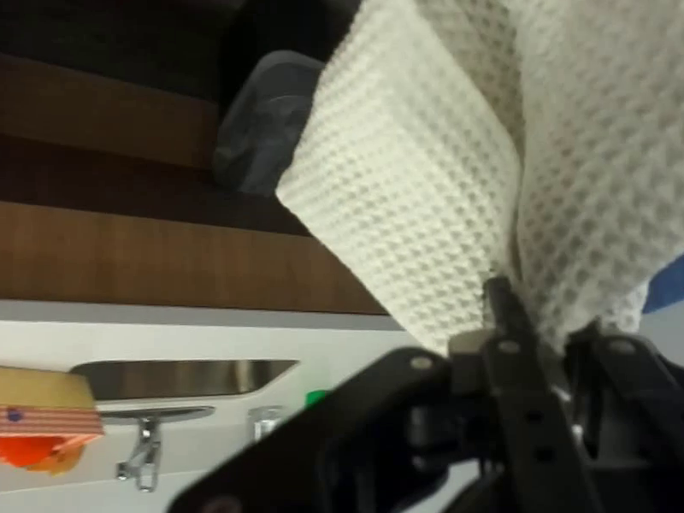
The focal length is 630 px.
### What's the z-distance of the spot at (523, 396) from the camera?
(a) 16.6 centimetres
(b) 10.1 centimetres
b

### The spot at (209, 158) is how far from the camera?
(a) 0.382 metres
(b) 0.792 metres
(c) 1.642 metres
c

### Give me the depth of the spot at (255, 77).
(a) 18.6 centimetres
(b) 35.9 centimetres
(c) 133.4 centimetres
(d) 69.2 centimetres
c

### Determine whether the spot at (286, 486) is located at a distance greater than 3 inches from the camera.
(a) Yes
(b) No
a

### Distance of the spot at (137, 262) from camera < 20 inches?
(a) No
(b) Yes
a

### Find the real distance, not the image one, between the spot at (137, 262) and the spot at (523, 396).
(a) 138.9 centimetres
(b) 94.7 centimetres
b

